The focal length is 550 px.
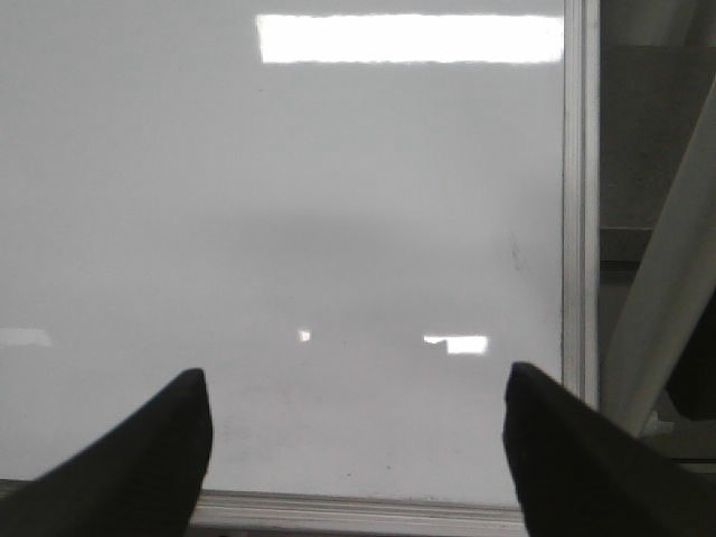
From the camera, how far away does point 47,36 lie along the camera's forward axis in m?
0.326

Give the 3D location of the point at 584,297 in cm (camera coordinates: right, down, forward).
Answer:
(12.6, 2.3, 31.2)

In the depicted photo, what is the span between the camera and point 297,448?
311 mm

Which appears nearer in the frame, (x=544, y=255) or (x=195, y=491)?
(x=195, y=491)

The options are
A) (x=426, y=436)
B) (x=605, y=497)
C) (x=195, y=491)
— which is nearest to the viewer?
(x=605, y=497)

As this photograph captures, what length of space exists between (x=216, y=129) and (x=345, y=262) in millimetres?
109

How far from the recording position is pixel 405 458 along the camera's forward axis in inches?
12.18

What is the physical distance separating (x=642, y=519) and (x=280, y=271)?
26.5 cm

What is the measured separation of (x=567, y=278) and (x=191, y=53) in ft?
0.837

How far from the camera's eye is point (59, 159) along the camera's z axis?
0.323 meters

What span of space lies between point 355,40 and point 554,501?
0.288m

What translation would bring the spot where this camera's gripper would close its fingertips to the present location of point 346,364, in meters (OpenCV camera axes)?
(-0.010, 0.030, 0.196)

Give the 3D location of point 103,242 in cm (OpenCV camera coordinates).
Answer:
(-15.0, -0.9, 31.9)

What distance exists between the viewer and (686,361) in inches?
10.92

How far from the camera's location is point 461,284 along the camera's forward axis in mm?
316

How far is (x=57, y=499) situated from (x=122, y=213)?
0.277 m

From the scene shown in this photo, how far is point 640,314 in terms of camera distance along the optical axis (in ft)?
0.894

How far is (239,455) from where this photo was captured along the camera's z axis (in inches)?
12.23

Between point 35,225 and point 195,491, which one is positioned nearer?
point 195,491

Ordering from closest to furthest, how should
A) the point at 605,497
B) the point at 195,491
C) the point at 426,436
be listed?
the point at 605,497 < the point at 195,491 < the point at 426,436

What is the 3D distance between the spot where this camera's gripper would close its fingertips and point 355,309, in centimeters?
19.9

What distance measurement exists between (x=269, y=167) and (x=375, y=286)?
9.4 cm

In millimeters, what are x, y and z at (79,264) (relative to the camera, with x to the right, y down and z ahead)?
(-163, 4, 318)

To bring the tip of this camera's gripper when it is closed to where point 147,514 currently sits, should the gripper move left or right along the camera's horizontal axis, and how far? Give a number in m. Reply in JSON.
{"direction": "left", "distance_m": 0.034}

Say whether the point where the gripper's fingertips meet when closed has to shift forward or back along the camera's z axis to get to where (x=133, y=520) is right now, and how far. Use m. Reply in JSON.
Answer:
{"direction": "back", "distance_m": 0.037}

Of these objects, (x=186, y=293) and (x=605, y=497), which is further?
(x=186, y=293)

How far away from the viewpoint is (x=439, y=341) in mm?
314
